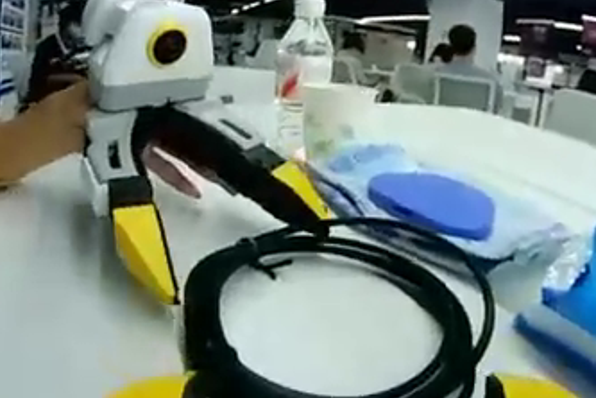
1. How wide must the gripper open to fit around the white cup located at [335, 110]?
About 5.9cm, judging by the image.
